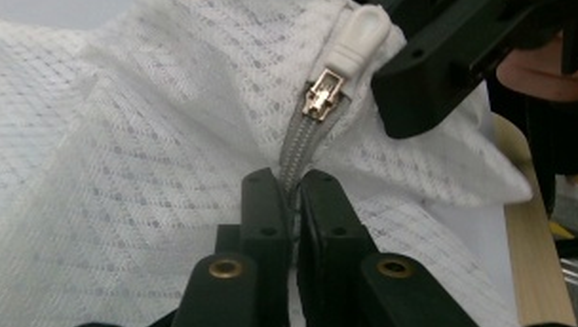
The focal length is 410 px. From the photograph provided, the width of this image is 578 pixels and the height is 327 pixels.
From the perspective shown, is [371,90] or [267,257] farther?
[371,90]

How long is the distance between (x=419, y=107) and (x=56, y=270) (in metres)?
0.108

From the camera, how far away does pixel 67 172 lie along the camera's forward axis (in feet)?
0.371

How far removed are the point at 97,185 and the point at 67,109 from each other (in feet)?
0.269

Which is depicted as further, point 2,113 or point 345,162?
point 2,113

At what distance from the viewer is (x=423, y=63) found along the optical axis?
0.342 feet

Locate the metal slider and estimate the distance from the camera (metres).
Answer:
[320,94], 0.097 metres

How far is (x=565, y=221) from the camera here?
52.76 inches

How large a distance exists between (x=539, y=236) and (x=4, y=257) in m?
0.233

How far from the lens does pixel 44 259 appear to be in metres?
0.115

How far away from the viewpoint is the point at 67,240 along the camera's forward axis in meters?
0.107

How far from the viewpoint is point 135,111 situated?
10.9 cm

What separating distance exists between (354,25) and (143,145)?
6.3 centimetres

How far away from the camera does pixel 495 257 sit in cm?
17.1

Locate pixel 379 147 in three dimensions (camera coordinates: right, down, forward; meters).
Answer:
(0.026, -0.005, 0.122)

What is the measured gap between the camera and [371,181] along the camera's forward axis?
5.18 inches

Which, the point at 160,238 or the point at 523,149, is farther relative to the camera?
the point at 523,149

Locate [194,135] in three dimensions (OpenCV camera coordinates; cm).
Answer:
(-2.5, -0.7, 10.9)
